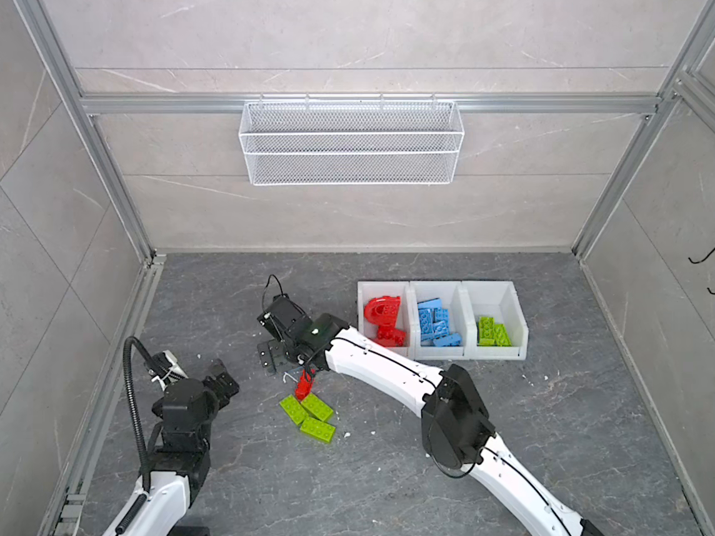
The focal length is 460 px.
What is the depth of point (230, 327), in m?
1.076
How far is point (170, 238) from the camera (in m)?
1.245
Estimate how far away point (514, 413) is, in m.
0.939
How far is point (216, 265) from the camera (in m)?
1.203
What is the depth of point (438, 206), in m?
1.167
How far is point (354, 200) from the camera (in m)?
1.144
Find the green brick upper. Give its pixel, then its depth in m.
(311, 402), 0.935 m
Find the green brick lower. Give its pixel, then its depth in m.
(325, 432), 0.896 m
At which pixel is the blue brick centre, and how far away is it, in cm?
(429, 327), 100.5 cm
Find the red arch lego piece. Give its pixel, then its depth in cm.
(382, 310), 104.5 cm
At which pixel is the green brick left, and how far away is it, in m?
(294, 408), 0.935 m
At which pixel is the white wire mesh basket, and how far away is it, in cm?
(418, 148), 89.9 cm
